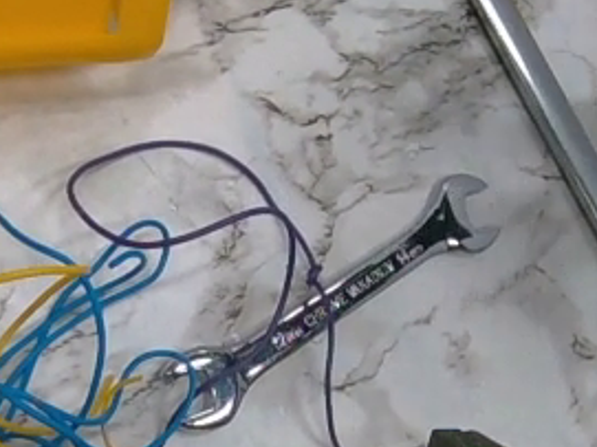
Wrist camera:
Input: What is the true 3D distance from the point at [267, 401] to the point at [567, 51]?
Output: 0.207 meters.
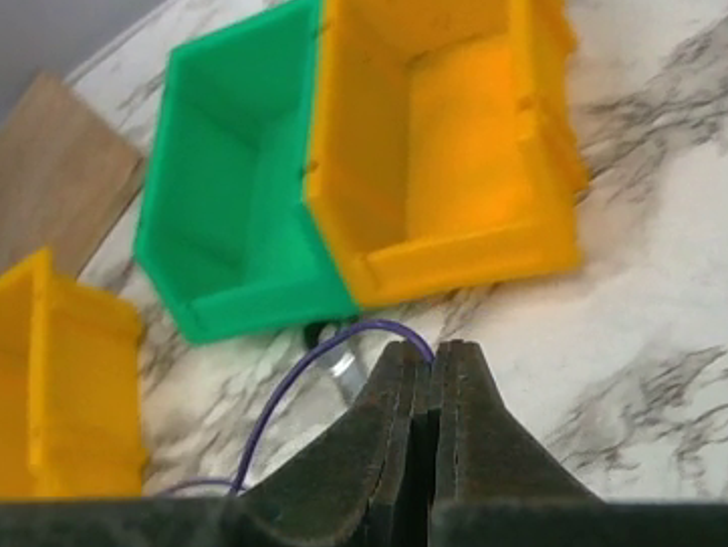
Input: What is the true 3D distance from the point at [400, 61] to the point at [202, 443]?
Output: 0.257 meters.
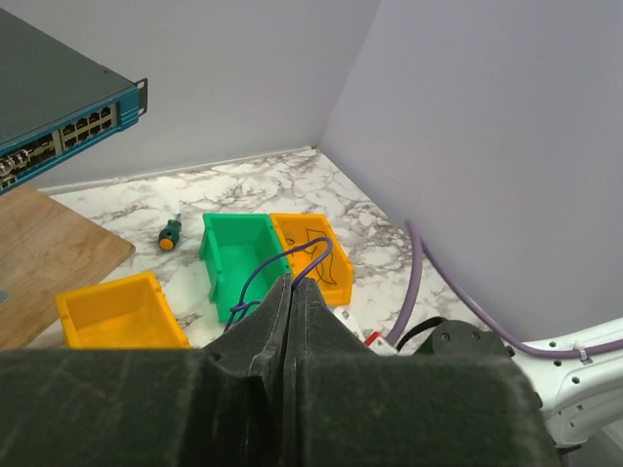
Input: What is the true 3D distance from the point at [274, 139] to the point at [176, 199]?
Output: 0.330 meters.
